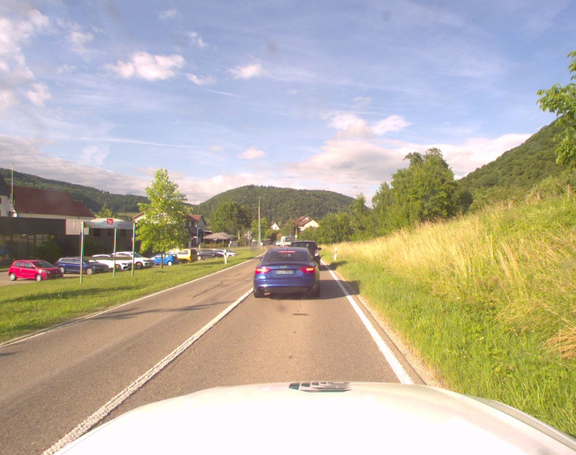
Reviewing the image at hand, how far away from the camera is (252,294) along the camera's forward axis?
11092 mm

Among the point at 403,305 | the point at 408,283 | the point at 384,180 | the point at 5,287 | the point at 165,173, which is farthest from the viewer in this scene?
the point at 384,180

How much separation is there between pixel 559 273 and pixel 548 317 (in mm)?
2018

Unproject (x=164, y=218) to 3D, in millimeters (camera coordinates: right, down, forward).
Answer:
(-9522, -605, 29970)

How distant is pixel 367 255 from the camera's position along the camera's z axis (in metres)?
21.6

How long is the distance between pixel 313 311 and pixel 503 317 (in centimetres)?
379

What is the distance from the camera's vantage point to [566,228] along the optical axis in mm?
9543

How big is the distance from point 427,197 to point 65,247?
41.5 m

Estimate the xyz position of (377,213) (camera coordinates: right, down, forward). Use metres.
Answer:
(8.34, -1.22, 33.69)

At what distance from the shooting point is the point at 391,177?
40330mm

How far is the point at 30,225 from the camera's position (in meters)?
41.9

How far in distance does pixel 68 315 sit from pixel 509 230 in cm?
1283

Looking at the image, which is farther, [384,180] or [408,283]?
[384,180]

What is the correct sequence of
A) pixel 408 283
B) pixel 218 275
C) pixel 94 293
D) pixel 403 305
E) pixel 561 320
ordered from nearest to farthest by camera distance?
pixel 561 320 → pixel 403 305 → pixel 408 283 → pixel 94 293 → pixel 218 275

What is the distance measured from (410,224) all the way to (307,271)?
1873cm

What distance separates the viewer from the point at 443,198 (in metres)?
34.3

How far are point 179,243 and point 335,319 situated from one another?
25.9 m

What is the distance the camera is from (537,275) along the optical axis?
244 inches

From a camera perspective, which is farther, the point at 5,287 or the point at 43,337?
the point at 5,287

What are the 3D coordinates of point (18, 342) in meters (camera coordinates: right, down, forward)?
(-4.23, 1.80, 6.15)

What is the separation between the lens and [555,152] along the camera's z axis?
809cm

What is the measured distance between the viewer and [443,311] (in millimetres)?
6544

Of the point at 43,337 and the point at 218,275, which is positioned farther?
the point at 218,275
